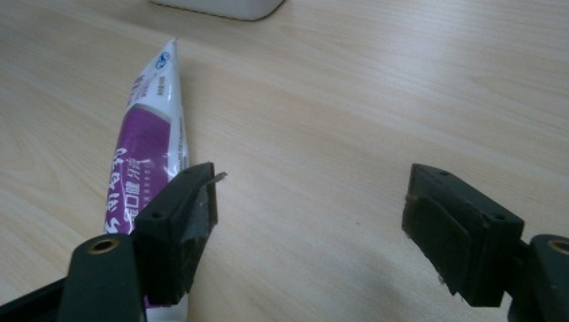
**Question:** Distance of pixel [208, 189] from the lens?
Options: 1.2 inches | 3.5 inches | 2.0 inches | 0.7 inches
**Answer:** 3.5 inches

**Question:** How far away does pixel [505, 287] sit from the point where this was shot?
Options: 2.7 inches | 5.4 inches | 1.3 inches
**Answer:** 2.7 inches

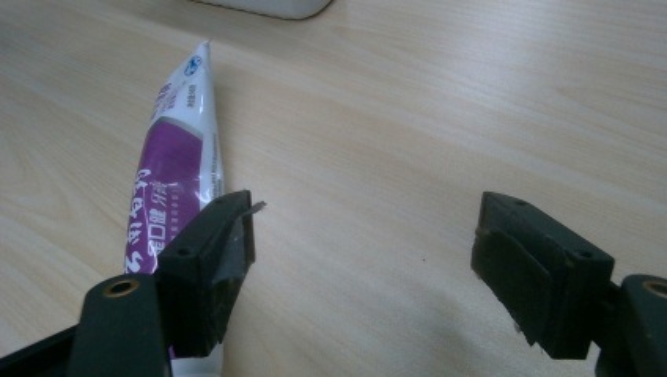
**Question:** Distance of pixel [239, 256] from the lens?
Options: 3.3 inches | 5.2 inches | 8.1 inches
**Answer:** 3.3 inches

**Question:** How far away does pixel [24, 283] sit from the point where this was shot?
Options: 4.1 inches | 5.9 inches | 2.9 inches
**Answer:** 5.9 inches

